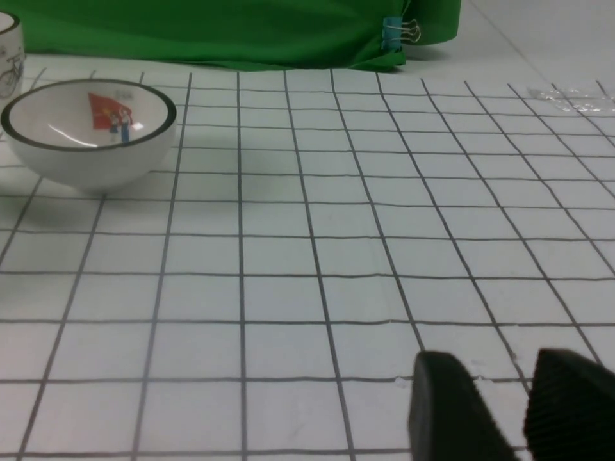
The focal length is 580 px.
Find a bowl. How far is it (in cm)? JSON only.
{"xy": [89, 129], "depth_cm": 43.9}
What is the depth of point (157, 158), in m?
0.403
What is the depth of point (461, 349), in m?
0.332
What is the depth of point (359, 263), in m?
0.386
